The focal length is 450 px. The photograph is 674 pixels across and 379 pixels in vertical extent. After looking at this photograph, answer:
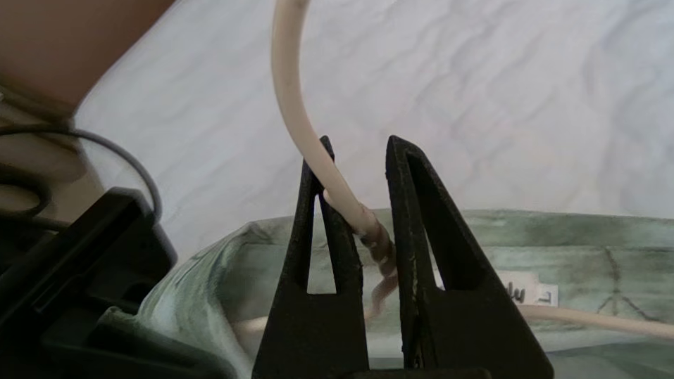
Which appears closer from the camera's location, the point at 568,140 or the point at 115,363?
the point at 115,363

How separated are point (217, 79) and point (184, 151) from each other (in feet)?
0.39

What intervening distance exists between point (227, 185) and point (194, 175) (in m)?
0.06

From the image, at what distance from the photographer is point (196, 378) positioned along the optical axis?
0.550 ft

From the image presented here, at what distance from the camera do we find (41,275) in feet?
0.61

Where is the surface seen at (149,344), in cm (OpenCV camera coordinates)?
(-7.3, 6.0, 17.9)

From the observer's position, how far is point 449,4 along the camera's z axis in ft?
1.95

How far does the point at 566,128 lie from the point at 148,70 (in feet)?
2.04

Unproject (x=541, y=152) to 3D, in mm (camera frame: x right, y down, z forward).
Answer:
(225, -40, 500)

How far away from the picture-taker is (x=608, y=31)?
516 millimetres

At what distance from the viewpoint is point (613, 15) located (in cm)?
52.0

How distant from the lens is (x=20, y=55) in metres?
1.37

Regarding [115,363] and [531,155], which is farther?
[531,155]

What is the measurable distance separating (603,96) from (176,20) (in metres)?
0.66

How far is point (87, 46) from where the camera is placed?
1482 mm

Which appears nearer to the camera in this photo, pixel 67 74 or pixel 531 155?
pixel 531 155

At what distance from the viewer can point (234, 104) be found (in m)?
0.65
